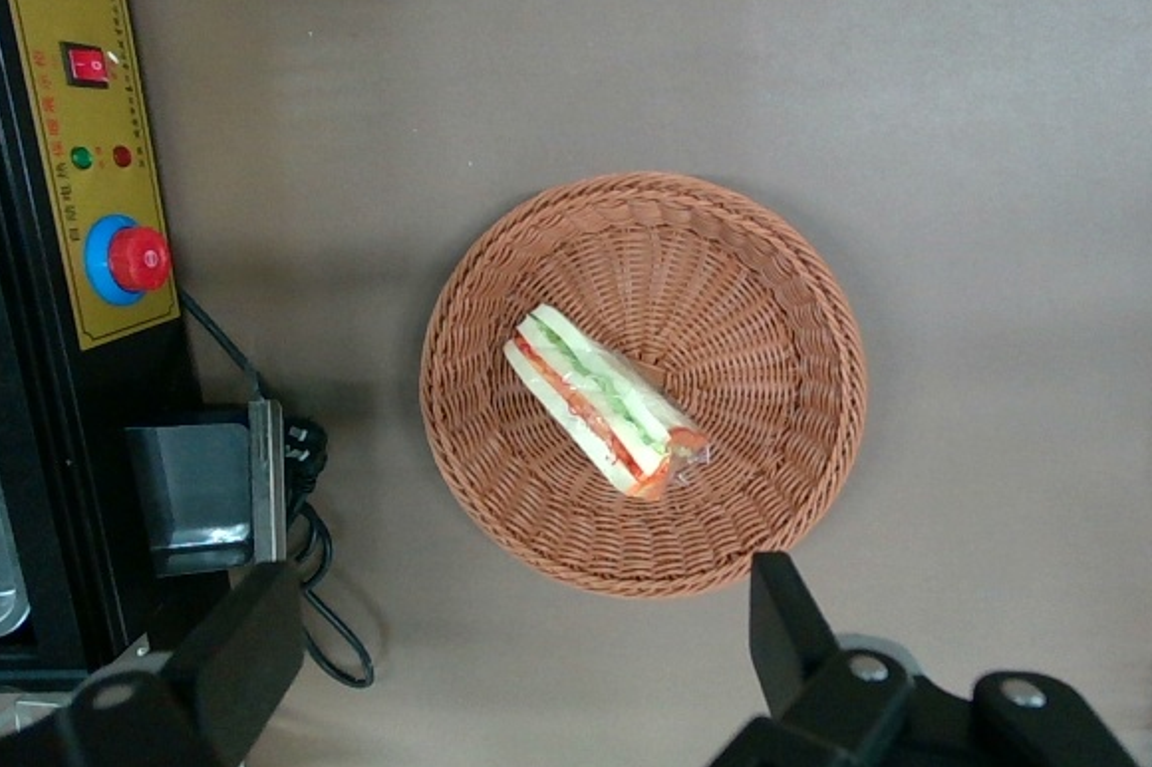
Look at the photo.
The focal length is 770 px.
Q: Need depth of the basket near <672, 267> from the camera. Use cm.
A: 52.8 cm.
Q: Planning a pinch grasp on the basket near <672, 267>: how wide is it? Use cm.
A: 29.1 cm.
